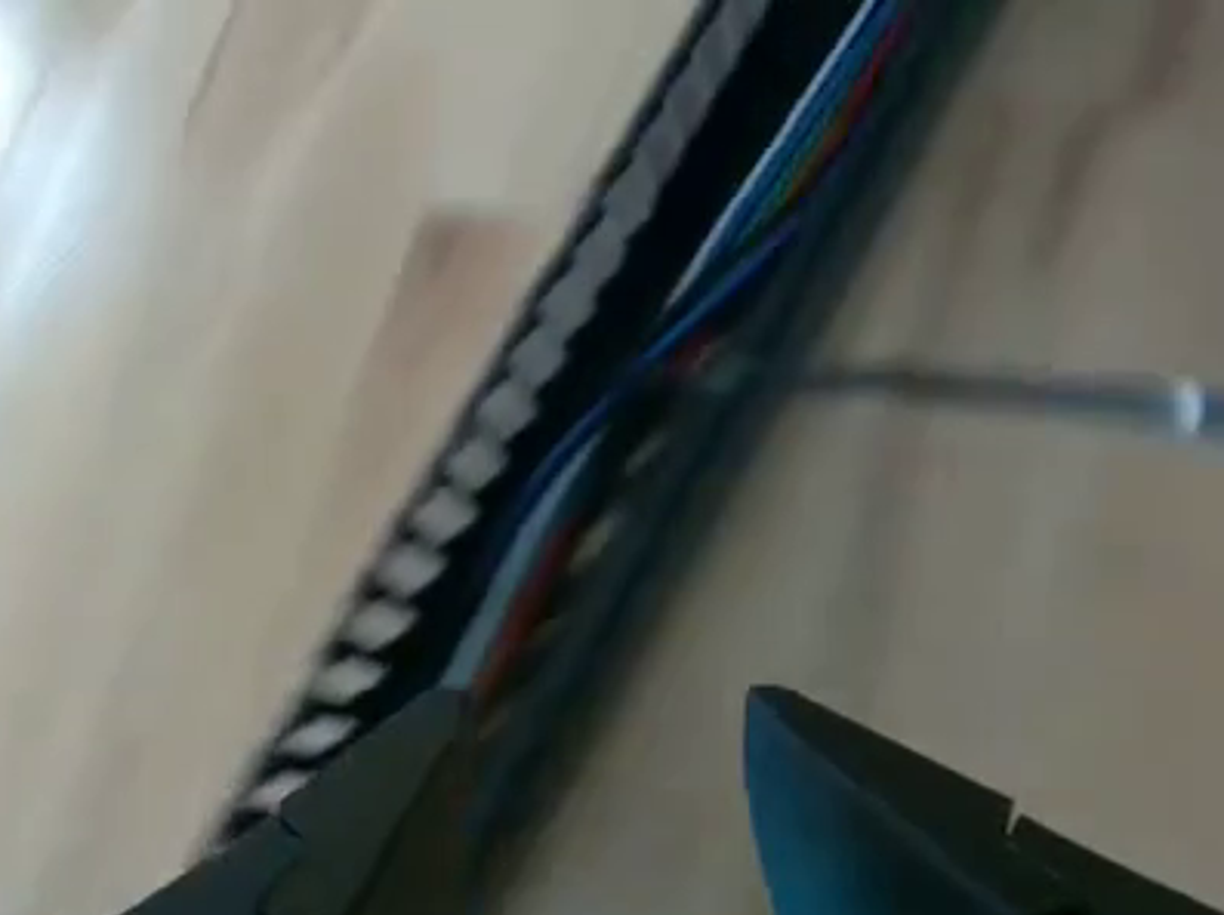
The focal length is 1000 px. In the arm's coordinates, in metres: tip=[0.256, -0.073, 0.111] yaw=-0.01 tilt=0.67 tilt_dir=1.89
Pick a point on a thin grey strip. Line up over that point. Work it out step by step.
Thin grey strip: at (1120, 405)
Spot straight below the gripper: (693, 795)
Offset right in the picture ≈ 0.097 m
Offset up in the picture ≈ 0.081 m
Picture right, in the arm's axes = (cos(yaw), sin(yaw)) = (cos(-0.01), sin(-0.01)) = (1.000, -0.010)
Picture up, in the arm's axes = (-sin(yaw), cos(yaw)) = (0.010, 1.000)
Move = offset right × picture right + offset up × picture up = 0.097 × (1.000, -0.010) + 0.081 × (0.010, 1.000) = (0.098, 0.080) m
Target = tip + move = (0.256, -0.073) + (0.098, 0.080) = (0.354, 0.007) m
Length of the move = √(0.098² + 0.080²) = 0.127 m
Lined up to begin with (within 0.02 m)? 0.127 ≥ 0.02, so no
